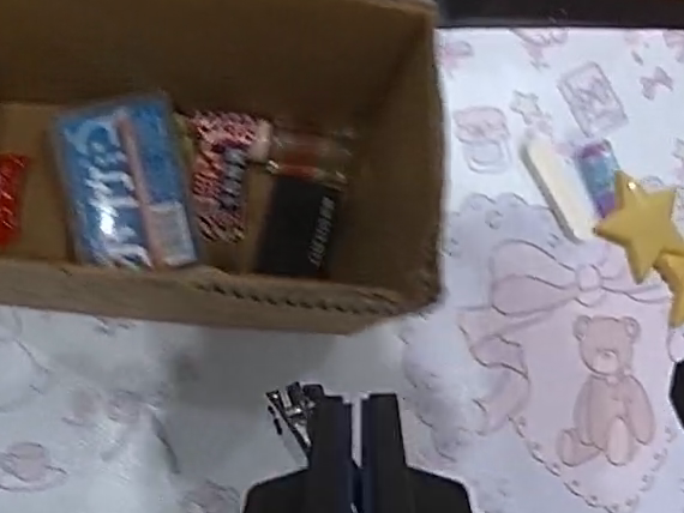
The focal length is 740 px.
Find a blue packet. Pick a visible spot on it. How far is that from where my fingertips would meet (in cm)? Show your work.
Where the fingertips would meet: at (351, 417), depth ≈ 13.1 cm
Blue packet: at (119, 160), depth ≈ 30.6 cm
Ahead = object depth − fingertip depth = 30.6 − 13.1 = 17.5 cm
Right of the fingertips ≈ -10.1 cm
Down from the fingertips ≈ -6.3 cm
Distance = √(ahead² + right² + down²) = √(17.5² + (-10.1)² + (-6.3)²) = 21.2 cm
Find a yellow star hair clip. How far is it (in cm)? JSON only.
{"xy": [639, 224], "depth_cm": 14.1}
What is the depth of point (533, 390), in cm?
37.9
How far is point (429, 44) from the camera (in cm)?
25.5
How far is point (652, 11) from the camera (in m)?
0.456
